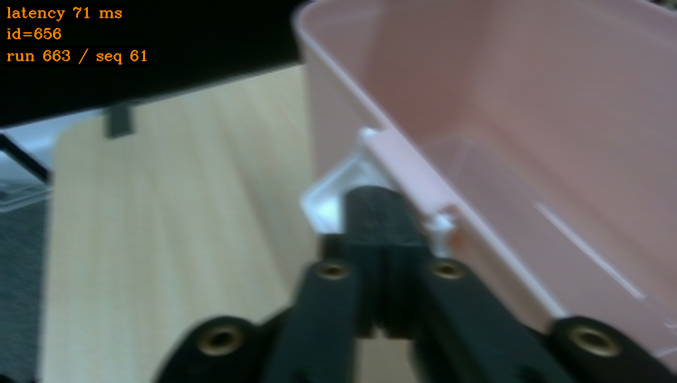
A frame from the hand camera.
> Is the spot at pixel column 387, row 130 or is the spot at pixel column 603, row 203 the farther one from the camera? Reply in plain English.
The spot at pixel column 603, row 203 is deeper.
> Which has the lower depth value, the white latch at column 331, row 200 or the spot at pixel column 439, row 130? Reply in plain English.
The white latch at column 331, row 200 is closest.
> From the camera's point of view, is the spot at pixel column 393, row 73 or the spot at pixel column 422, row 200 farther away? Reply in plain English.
I think the spot at pixel column 393, row 73.
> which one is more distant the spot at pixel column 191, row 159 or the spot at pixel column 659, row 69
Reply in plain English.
Looks like the spot at pixel column 191, row 159.
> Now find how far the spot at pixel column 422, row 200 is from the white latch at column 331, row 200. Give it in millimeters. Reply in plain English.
It comes to 27 mm.
